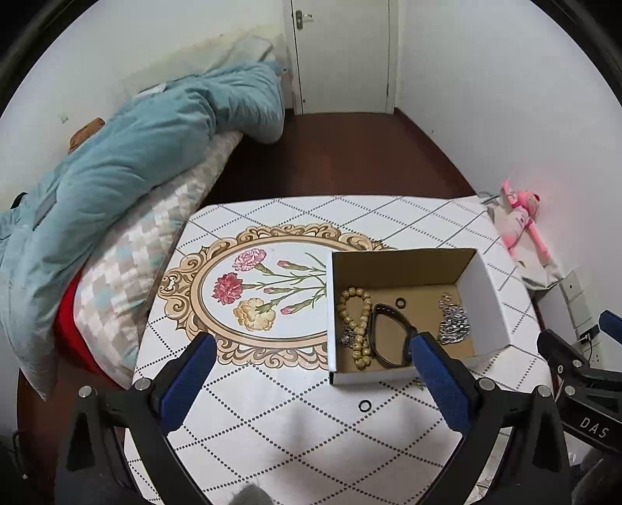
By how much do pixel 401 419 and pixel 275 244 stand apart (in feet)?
0.92

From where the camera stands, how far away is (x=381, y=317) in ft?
0.86

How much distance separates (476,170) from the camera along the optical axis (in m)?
0.92

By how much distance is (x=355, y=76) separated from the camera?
5.163 feet

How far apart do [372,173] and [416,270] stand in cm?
108.1

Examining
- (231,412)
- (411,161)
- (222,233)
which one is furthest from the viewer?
(411,161)

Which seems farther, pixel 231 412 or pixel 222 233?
pixel 222 233

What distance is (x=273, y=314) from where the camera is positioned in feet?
0.91

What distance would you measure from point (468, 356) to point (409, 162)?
133.6cm

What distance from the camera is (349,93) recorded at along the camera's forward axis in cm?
171.7

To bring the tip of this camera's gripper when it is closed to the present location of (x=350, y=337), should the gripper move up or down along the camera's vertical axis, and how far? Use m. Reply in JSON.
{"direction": "down", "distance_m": 0.044}

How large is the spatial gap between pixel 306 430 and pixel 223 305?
18.0cm

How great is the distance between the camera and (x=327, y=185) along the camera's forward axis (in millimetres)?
1145

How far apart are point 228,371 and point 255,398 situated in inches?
1.76

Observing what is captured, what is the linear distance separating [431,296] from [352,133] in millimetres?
1625

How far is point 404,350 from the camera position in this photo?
0.736ft

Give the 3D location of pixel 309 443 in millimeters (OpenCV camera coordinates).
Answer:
(-3, 177, 186)

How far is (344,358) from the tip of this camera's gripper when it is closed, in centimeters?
12.6

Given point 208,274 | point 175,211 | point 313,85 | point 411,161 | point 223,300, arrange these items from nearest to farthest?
1. point 223,300
2. point 208,274
3. point 175,211
4. point 411,161
5. point 313,85

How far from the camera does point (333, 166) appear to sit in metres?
1.26

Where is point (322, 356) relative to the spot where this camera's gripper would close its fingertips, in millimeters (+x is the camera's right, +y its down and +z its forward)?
(10, 65, 112)

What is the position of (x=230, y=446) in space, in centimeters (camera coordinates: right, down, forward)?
(-8.5, 18.9, 18.3)

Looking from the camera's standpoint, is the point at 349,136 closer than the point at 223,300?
No

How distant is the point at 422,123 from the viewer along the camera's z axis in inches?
55.13

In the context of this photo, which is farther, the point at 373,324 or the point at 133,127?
the point at 133,127

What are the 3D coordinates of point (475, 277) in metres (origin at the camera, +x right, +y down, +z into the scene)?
(0.189, 0.016, 0.231)

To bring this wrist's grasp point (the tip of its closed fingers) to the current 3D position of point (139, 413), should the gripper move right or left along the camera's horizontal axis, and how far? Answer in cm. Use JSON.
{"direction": "left", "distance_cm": 5.3}
